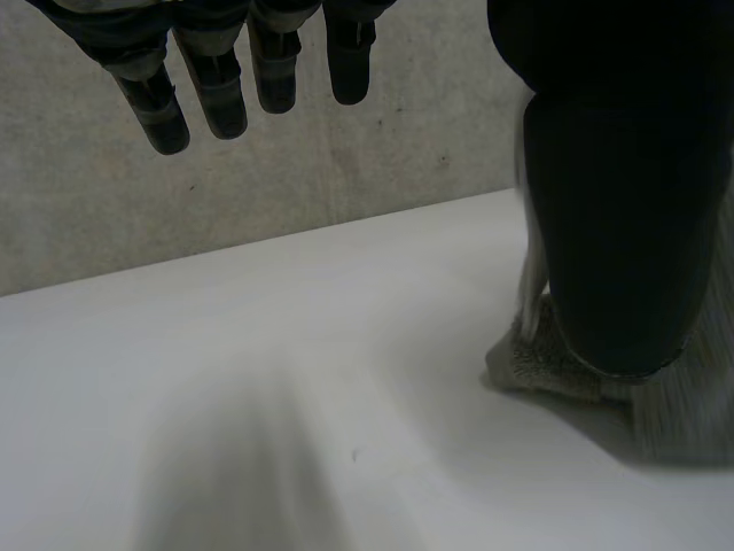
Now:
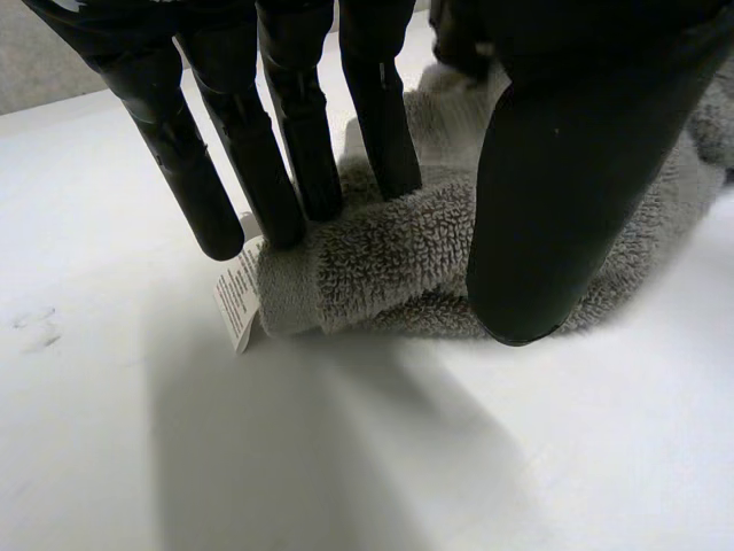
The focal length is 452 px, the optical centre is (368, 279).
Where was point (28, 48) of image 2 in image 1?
[158, 216]
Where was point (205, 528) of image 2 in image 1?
out of view
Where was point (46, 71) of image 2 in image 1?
[168, 234]
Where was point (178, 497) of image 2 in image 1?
out of view
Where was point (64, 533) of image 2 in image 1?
out of view
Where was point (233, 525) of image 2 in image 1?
out of view
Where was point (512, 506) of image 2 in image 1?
out of view
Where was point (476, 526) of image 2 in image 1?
out of view
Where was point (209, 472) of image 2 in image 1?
out of view
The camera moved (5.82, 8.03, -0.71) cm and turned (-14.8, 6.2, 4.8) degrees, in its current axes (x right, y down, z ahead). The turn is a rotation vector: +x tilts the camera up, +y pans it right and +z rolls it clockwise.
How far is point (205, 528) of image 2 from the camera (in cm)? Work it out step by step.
Same point in image 1: out of view, so can't triangulate
Estimated depth ≈ 13.1 cm
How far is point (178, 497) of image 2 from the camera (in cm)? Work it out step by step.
Same point in image 1: out of view, so can't triangulate
Estimated depth ≈ 13.8 cm
